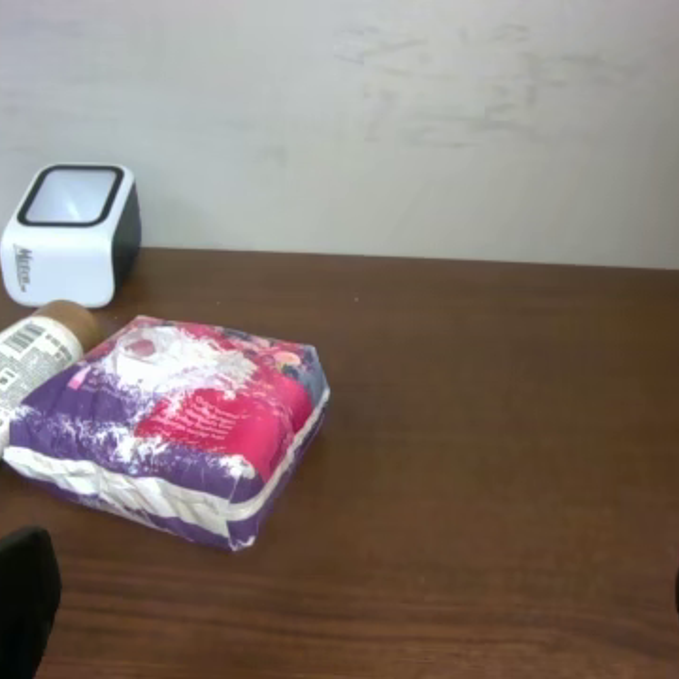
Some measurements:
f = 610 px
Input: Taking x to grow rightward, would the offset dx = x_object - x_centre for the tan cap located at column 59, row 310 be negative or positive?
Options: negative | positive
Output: negative
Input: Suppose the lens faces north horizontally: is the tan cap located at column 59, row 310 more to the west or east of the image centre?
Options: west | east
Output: west
